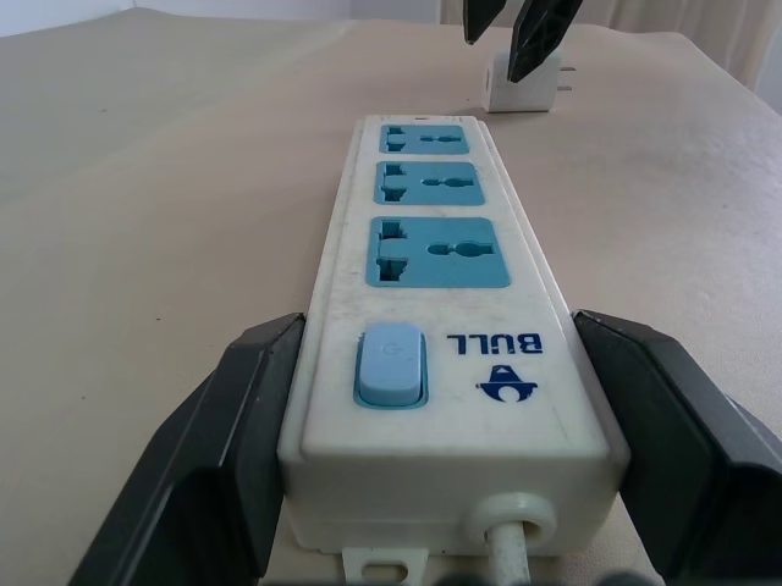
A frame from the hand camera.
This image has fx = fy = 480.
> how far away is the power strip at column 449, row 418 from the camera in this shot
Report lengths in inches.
3.0
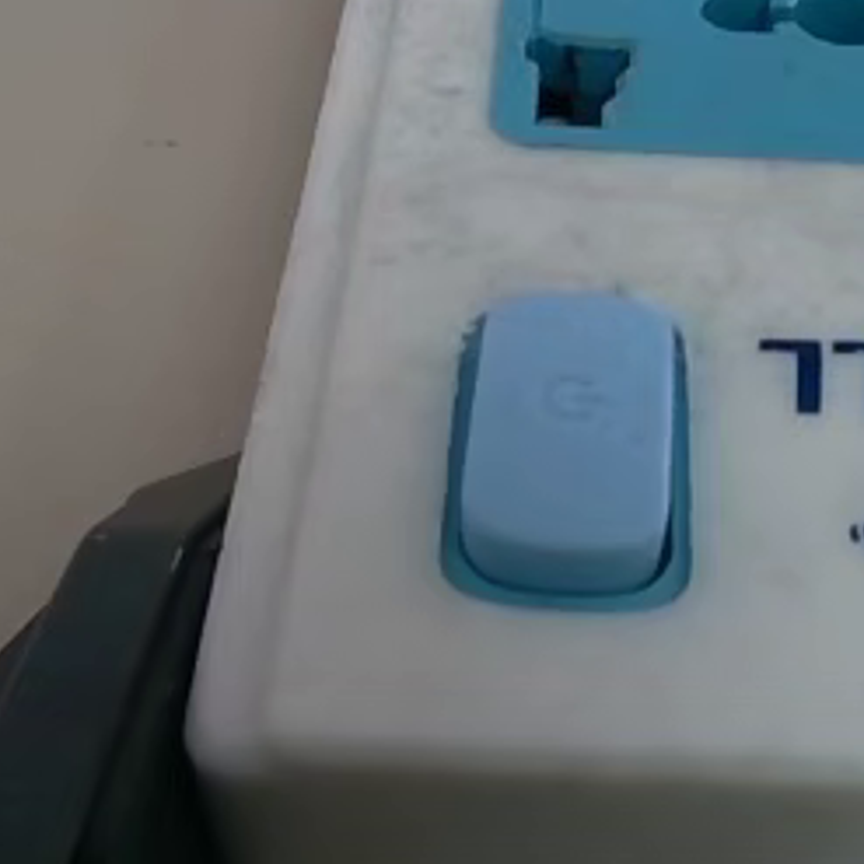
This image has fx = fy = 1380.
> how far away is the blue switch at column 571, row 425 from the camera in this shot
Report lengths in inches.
2.8
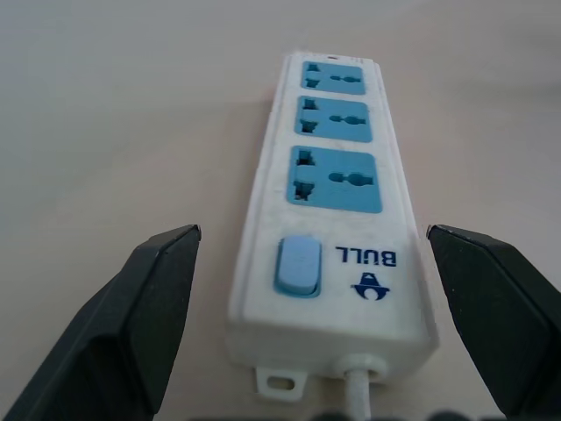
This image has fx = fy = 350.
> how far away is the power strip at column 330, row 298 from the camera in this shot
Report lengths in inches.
3.5
